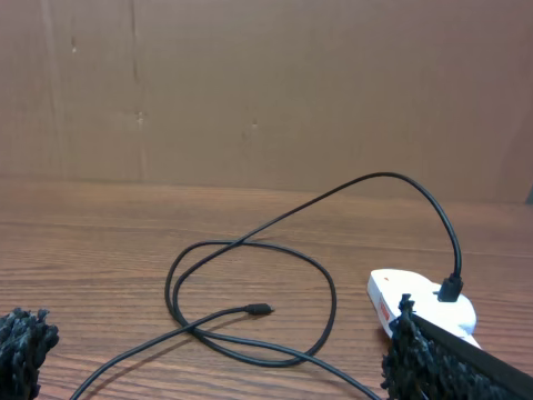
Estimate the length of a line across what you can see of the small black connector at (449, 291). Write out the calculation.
Real span ≈ 2.3 cm
Opposite edges: (444, 302), (456, 277)
Span in pixels = √((456 − 444)² + (302 − 277)²) = 28 px
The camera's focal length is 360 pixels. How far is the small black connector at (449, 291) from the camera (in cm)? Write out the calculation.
Depth = focal length × real span ÷ span in pixels = 360 × 2.3 ÷ 28 = 29.6 cm
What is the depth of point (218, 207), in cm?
57.0
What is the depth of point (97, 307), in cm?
36.2
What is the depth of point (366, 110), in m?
0.572
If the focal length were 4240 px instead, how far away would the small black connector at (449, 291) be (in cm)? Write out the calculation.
Depth = focal length × real span ÷ span in pixels = 4240 × 2.3 ÷ 28 = 348.3 cm
